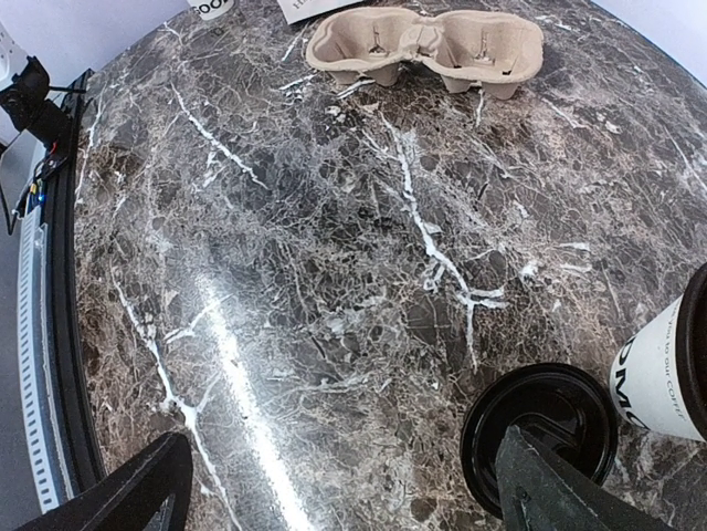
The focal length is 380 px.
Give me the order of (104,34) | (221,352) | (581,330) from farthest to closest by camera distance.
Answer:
(104,34)
(221,352)
(581,330)

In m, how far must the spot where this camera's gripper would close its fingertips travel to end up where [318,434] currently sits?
0.15

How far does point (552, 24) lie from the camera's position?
320 mm

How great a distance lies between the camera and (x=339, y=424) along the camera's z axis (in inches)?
9.04

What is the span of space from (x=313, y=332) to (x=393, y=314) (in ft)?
0.19

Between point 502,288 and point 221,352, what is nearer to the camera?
point 502,288

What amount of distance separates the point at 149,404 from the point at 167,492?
226mm

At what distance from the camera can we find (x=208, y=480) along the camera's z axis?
0.23 meters

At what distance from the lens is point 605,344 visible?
203mm

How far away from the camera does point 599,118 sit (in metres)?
0.26

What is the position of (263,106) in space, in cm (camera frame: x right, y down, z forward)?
(-8.3, -16.6, 36.5)

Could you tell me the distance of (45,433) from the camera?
0.28 meters

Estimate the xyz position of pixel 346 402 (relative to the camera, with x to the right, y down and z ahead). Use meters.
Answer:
(0.002, 0.088, 0.234)

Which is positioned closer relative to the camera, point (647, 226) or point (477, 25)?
point (647, 226)

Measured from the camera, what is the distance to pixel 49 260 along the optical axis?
37.5cm

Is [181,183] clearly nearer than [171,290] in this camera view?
No

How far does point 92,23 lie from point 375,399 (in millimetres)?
808

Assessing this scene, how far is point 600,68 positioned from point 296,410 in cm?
41.6

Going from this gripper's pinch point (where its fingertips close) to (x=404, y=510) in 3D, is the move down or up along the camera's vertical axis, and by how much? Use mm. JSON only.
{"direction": "down", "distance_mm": 98}

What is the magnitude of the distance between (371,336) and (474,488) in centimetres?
11.7

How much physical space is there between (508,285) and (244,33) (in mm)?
466

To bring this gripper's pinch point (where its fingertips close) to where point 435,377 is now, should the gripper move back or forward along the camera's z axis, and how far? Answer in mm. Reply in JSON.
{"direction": "forward", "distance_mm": 132}

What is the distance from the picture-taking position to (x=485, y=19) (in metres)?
0.28

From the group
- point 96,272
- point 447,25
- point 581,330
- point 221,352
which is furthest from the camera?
point 96,272

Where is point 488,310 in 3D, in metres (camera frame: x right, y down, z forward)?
(0.095, 0.029, 0.233)

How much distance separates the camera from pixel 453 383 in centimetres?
22.2

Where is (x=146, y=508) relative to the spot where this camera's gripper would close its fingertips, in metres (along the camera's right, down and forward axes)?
(-0.046, 0.005, -0.026)
